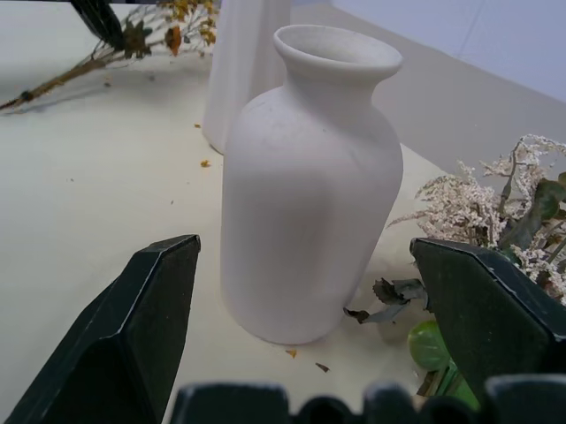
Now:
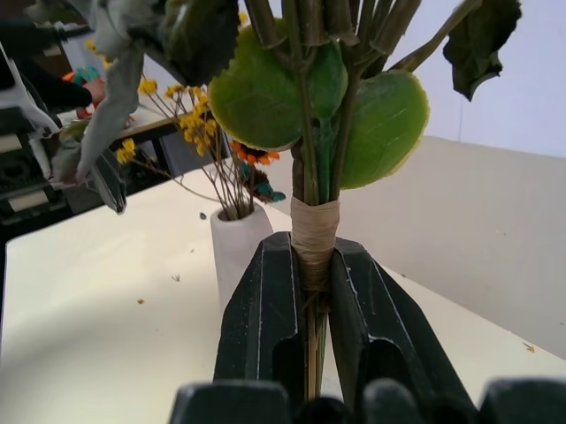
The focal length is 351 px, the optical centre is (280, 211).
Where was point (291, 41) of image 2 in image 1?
moved
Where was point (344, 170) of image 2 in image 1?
moved
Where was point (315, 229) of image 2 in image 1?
moved
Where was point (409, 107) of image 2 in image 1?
moved
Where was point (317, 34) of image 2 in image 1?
moved
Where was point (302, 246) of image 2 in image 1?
moved
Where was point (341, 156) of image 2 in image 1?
moved
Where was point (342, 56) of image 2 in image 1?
moved
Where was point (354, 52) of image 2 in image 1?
moved
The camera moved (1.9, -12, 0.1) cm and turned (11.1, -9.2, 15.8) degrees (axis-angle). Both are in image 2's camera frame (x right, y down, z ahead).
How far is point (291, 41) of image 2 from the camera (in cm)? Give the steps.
Same point in image 1: it moved, so can't triangulate
Depth: about 6.7 cm
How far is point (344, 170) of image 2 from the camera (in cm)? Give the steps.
Same point in image 1: it moved, so can't triangulate
Depth: about 8.0 cm
